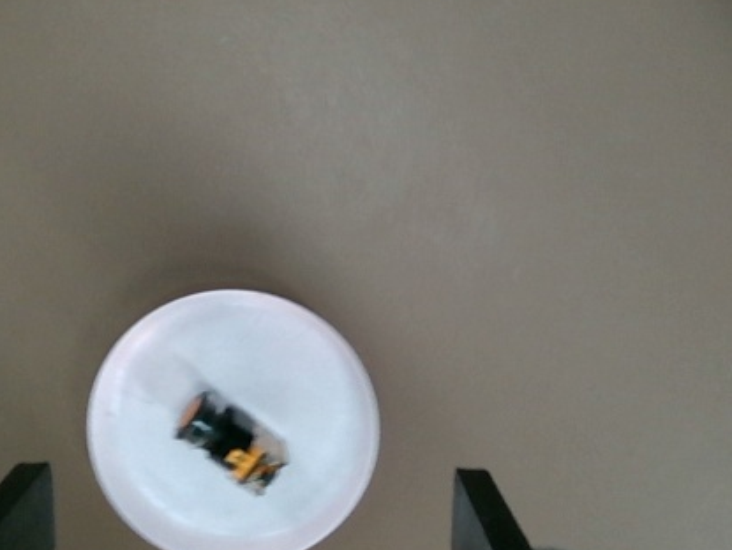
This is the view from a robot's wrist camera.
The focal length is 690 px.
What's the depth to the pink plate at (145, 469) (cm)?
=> 45.1 cm.
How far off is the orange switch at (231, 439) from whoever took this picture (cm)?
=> 42.1 cm.
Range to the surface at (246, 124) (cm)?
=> 42.8 cm.
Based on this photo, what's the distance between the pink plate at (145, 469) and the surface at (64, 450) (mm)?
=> 57 mm.
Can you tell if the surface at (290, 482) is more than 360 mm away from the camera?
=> Yes.
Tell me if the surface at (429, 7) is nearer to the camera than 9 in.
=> No.
